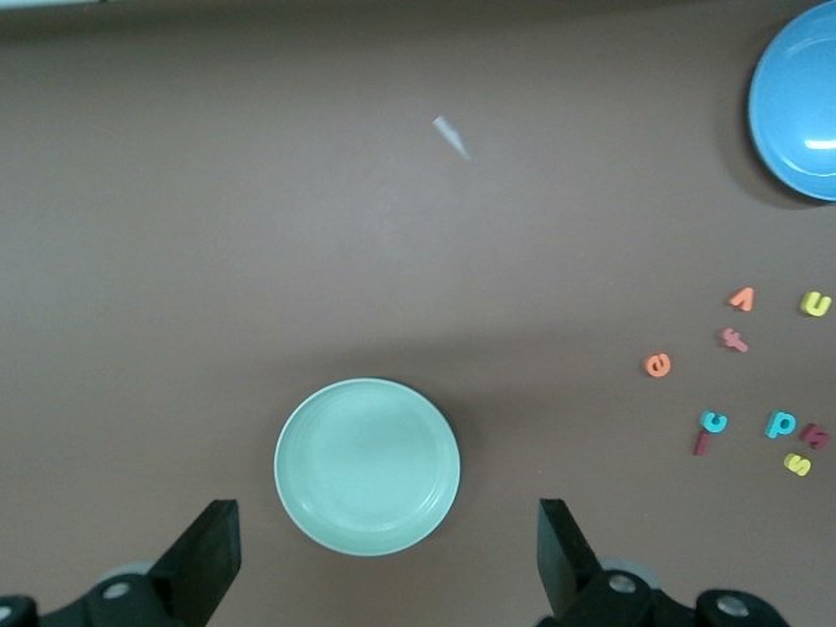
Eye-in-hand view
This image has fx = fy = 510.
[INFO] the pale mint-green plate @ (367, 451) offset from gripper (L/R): left 5 cm
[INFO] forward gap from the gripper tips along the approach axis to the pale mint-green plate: 38 cm
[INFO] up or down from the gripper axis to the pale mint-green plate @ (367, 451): down
